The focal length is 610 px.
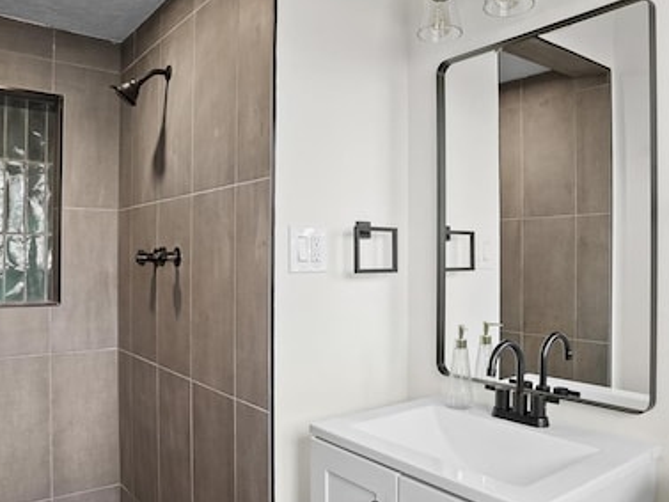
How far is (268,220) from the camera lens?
1653 millimetres

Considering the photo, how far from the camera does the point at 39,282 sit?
267 centimetres

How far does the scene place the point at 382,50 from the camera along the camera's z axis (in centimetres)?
186

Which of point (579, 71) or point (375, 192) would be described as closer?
point (579, 71)

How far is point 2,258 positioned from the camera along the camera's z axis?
8.51 feet

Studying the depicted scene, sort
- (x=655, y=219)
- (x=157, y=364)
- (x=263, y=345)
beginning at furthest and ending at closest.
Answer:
(x=157, y=364) → (x=263, y=345) → (x=655, y=219)

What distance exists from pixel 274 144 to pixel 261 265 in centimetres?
33

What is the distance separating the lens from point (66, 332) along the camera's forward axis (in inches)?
106

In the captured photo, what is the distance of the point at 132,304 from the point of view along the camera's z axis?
106 inches

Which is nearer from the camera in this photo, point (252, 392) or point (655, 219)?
point (655, 219)

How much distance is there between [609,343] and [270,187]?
0.93 meters

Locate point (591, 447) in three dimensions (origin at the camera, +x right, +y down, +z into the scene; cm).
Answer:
(57, 44, 135)

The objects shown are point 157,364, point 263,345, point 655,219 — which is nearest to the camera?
point 655,219

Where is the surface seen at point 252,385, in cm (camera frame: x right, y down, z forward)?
(-23, 38, 173)

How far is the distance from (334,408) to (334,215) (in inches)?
21.9

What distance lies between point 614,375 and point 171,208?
159 cm

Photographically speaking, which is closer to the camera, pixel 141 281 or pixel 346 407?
pixel 346 407

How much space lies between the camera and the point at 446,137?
71.5 inches

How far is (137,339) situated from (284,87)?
1.44 metres

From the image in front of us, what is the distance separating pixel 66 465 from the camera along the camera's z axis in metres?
2.69

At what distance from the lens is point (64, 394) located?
8.82ft

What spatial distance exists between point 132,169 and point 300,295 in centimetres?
135

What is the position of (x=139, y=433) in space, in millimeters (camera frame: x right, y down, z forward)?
(-826, 772, 2601)
